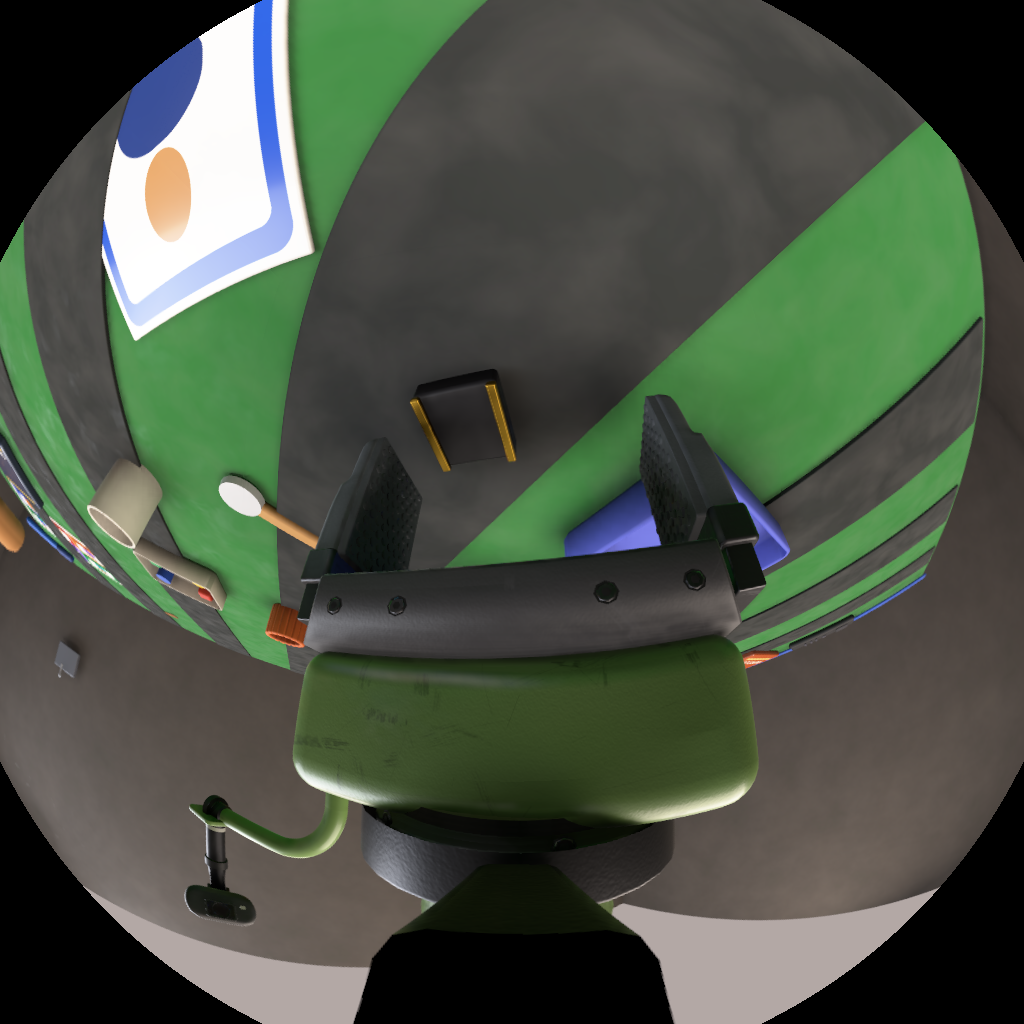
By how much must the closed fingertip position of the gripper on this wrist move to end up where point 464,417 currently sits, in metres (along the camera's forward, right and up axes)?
(0.002, -0.021, 0.014)

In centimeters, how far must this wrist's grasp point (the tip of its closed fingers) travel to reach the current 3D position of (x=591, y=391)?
3.9

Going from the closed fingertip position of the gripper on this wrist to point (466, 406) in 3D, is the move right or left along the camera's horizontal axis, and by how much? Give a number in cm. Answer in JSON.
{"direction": "left", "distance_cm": 2.0}

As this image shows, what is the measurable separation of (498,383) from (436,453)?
0.041 m

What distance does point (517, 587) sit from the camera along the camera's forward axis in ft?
0.217

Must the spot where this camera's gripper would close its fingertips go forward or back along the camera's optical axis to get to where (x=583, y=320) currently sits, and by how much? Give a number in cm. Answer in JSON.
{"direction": "back", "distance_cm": 2.3}

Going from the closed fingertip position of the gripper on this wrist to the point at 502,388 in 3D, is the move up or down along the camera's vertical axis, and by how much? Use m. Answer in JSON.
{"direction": "up", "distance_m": 0.026}

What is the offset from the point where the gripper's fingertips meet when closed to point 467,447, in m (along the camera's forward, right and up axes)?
(0.015, -0.022, 0.004)

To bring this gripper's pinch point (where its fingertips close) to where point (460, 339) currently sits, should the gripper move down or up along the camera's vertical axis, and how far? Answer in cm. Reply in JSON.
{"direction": "up", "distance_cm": 4.0}

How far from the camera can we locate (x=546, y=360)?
0.395 feet

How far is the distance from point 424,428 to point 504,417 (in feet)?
0.107

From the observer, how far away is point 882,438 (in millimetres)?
127

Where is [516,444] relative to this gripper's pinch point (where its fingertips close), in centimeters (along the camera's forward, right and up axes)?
(2.5, -0.1, 0.8)

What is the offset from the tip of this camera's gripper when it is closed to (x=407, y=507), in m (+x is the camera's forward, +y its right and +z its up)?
(0.006, -0.045, -0.021)

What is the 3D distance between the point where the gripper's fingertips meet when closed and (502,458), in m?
0.033

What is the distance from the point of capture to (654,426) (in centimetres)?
10.2

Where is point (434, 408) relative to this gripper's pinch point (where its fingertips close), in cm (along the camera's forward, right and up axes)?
(-0.1, -3.3, 1.7)

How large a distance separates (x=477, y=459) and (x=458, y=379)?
1.51 inches

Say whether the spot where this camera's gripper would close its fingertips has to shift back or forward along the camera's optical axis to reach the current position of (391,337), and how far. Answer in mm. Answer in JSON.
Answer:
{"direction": "back", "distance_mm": 18}

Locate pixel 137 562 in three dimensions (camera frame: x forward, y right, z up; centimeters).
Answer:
(32.1, -62.5, -8.4)
